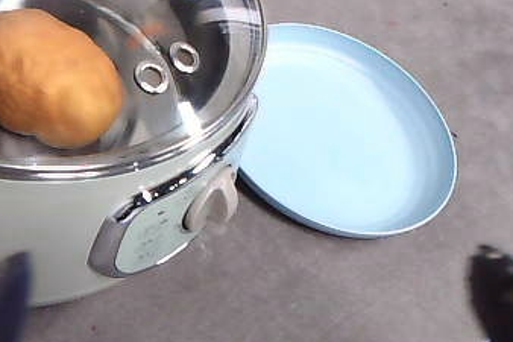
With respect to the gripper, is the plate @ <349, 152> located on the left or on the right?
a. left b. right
b. right
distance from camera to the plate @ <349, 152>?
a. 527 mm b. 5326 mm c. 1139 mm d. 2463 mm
a. 527 mm
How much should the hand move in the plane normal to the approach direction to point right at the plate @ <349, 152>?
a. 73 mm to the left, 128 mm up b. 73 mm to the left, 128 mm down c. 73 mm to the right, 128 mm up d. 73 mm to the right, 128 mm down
d. 73 mm to the right, 128 mm down
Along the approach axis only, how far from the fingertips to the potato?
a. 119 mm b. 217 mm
b. 217 mm
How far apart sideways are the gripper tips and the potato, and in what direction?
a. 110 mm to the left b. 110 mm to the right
a. 110 mm to the left
